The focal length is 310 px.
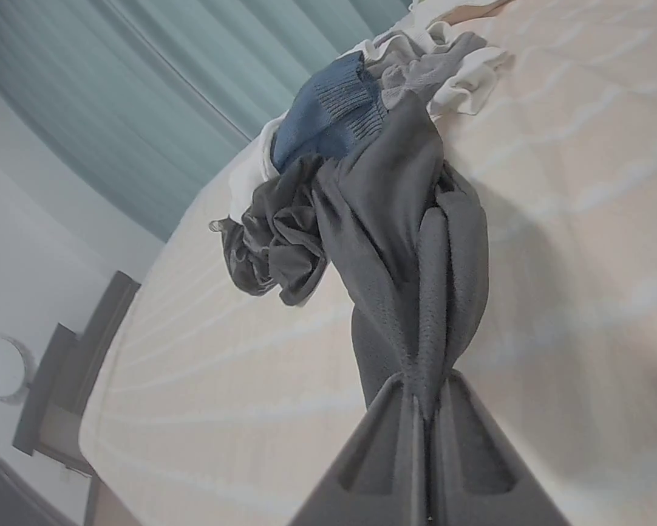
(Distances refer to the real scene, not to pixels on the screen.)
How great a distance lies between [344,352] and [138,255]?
10.234 feet

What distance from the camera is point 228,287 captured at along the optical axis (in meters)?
0.539

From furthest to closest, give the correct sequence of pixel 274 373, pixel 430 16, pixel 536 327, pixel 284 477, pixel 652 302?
pixel 430 16, pixel 274 373, pixel 284 477, pixel 536 327, pixel 652 302

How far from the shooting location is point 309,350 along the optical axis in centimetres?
28.5

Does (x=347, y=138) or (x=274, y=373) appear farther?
(x=347, y=138)

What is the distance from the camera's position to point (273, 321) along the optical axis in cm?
36.5

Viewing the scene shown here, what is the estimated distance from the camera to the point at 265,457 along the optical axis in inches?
10.15

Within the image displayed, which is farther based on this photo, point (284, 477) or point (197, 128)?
point (197, 128)

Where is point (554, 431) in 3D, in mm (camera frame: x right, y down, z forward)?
(94, 81, 111)

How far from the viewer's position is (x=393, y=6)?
114.4 cm

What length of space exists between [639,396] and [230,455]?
0.334 metres

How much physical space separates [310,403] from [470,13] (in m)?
0.622

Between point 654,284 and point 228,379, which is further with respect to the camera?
point 228,379

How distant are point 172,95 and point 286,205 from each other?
6.324 feet

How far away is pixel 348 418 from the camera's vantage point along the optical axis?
212 millimetres

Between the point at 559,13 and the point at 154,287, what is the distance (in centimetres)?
138.4

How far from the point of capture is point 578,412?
0.106 m

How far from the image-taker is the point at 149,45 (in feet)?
4.959

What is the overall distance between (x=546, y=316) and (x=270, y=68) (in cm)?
179.7

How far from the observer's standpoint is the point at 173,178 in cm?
232.7

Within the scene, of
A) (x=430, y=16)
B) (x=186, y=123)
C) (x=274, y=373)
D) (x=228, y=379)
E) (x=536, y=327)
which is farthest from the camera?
(x=186, y=123)

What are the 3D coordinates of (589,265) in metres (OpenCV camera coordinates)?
(0.135, 0.006, 0.129)

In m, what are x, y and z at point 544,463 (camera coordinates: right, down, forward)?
(0.087, 0.094, 0.107)
